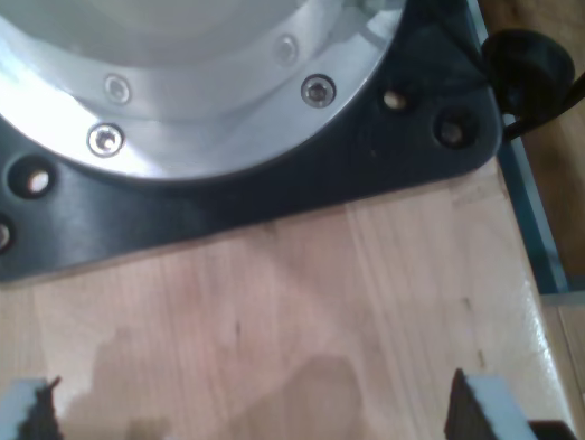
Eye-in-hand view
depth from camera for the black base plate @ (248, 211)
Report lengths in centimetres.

17.9 cm

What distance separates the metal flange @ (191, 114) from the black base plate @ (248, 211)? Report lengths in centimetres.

3.0 cm

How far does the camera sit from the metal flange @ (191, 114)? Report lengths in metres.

0.168 m

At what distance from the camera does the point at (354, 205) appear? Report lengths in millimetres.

184 mm

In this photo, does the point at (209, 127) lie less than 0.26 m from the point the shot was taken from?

Yes

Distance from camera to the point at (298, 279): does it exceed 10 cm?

Yes

